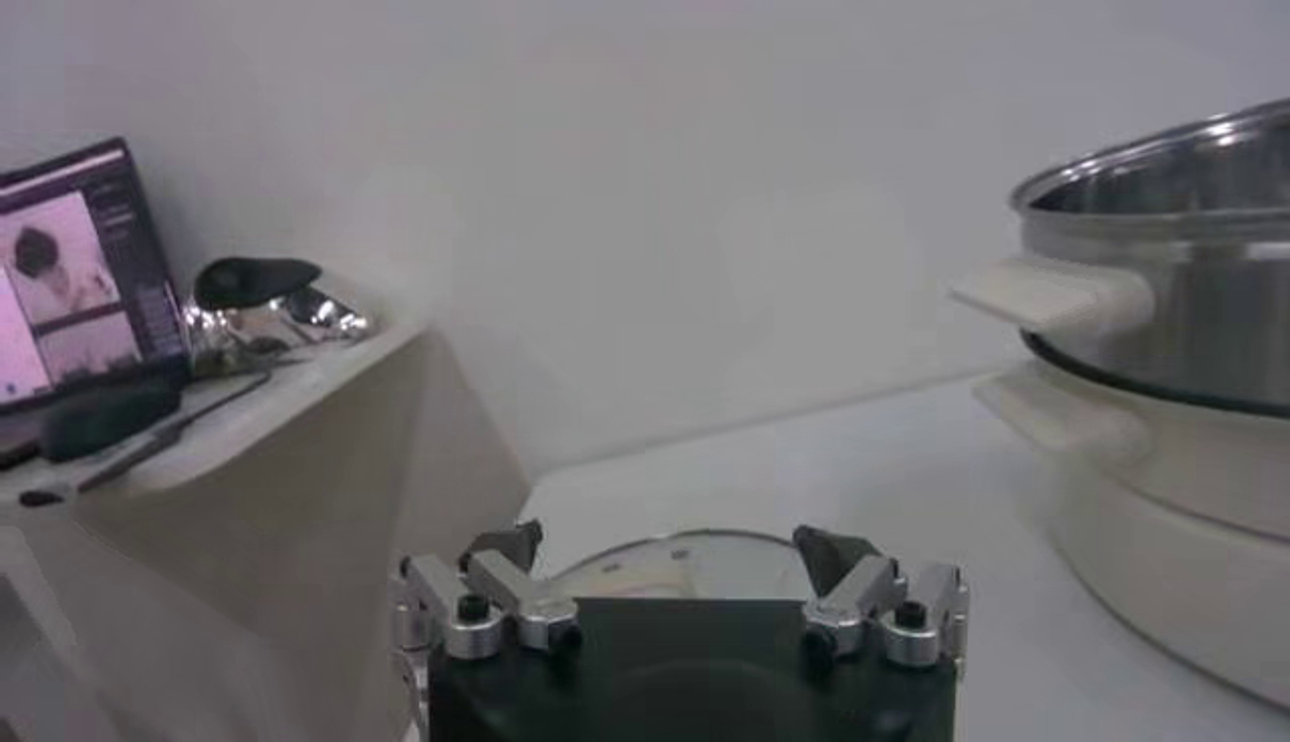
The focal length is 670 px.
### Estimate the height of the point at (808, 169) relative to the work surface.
Around 0.238 m.

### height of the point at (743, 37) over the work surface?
Around 0.367 m.

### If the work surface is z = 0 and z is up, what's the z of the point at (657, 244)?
Around 0.208 m.

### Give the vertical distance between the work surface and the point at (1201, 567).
Around 0.076 m.

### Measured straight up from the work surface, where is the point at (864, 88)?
Around 0.294 m.

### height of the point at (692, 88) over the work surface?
Around 0.339 m.

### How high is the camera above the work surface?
Around 0.303 m.

